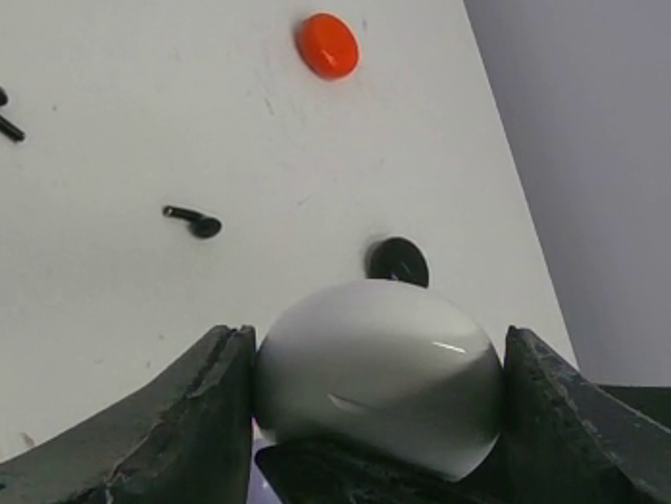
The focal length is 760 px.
Depth estimate for the spot at pixel [456, 464], please. Give it in centimetres. Tell me briefly.
Depth: 14.0 cm.
What's the depth to the spot at pixel [460, 437]? Give it in centimetres. Tell me briefly.
Somewhere near 13.6 cm.
Which has the lower depth value, the spot at pixel [149, 312] or the spot at pixel [350, 239]? Answer in a sentence.
The spot at pixel [149, 312] is nearer.
What's the camera's distance to the spot at pixel [368, 445]? Give it in centimetres. Tell me briefly.
13.8 cm.
How far off is the spot at pixel [147, 378] from whoever took this picture? Give it in centimetres. Tell me briefly.
Depth: 39.0 cm.
Distance of the spot at pixel [352, 174] from the lens? Give it in centimetres. Tell me briefly.
Somewhere near 54.6 cm.
Distance of the spot at pixel [147, 378] relative to the spot at pixel [368, 445]? Give it in centimetres. Tell me briefly.
approx 27.3 cm
